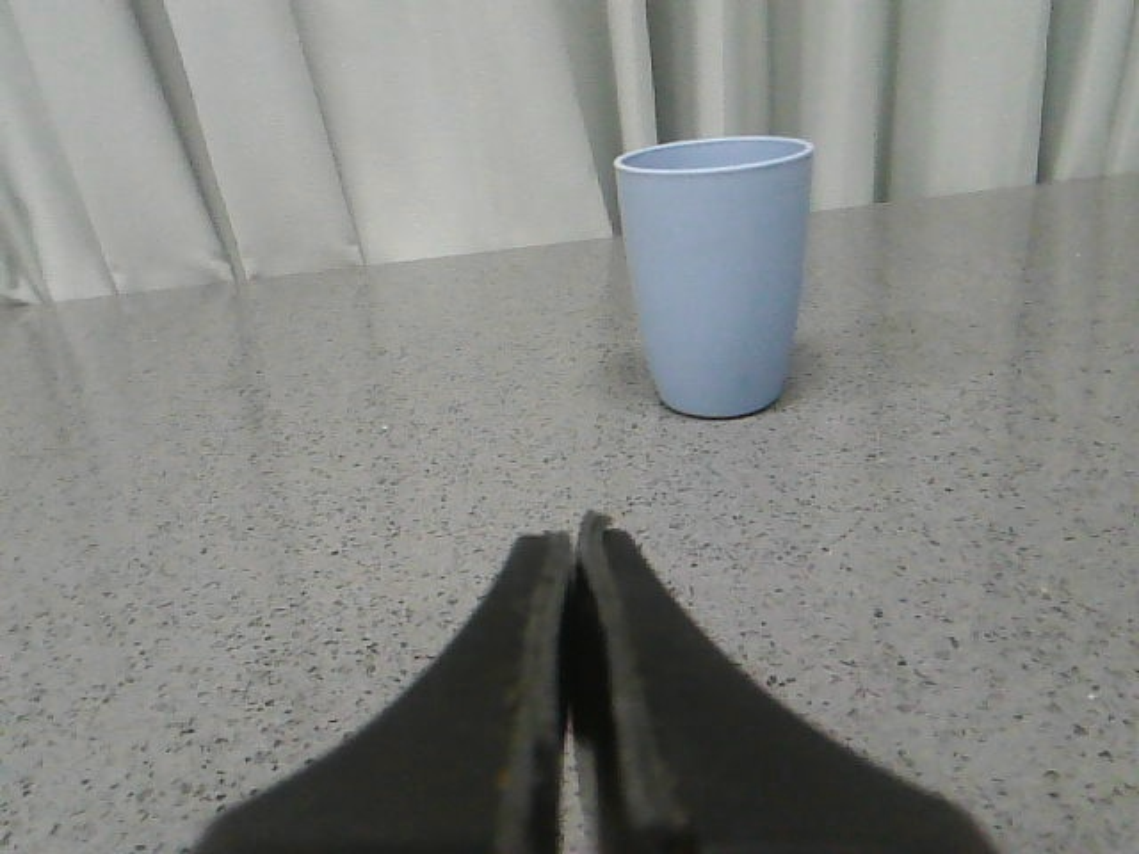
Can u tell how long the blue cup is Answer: 12.1 centimeters or so.
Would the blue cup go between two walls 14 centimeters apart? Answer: yes
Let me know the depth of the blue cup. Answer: Somewhere near 33.0 centimeters.
